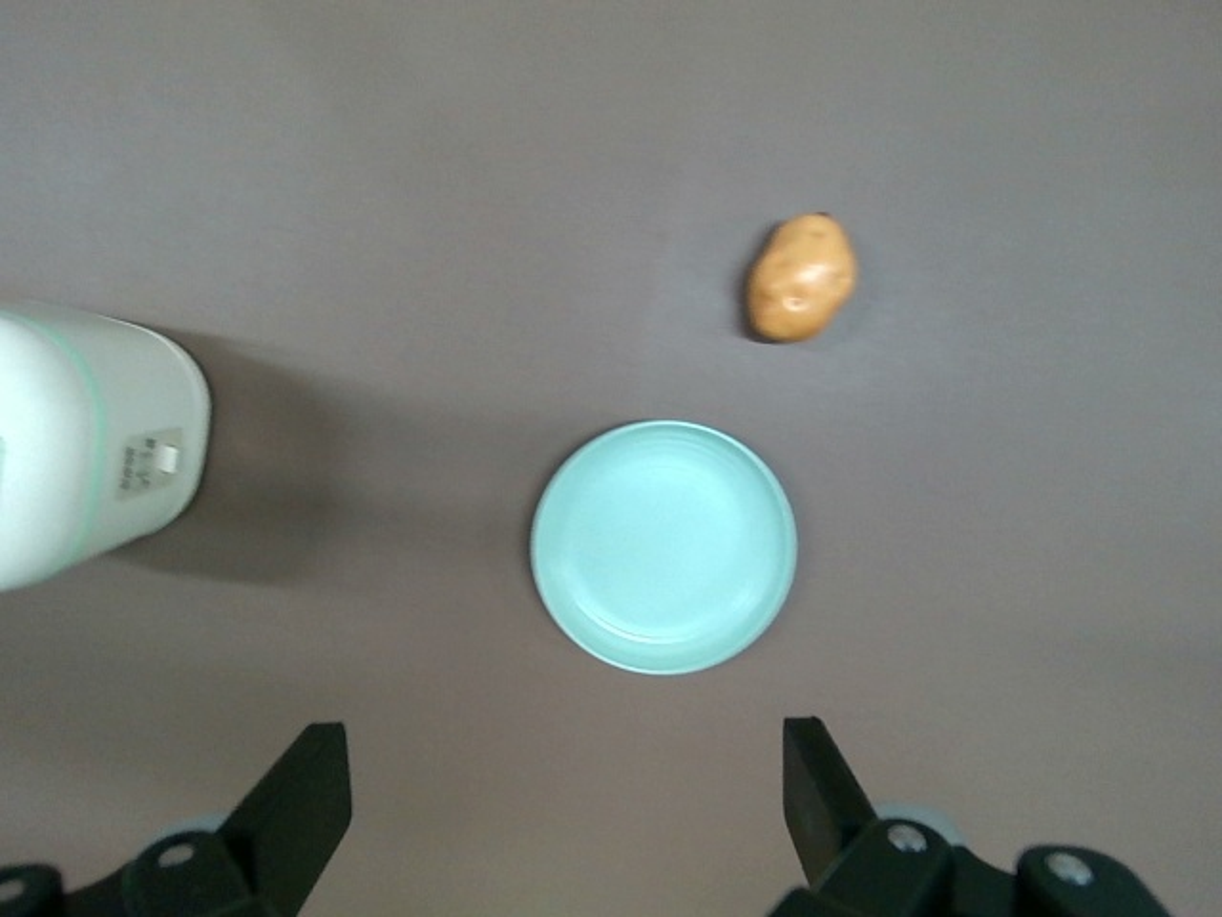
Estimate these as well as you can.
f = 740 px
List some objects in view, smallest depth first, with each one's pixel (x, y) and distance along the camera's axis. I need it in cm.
1. brown potato: [806, 270]; 50.4 cm
2. turquoise plate: [661, 547]; 57.4 cm

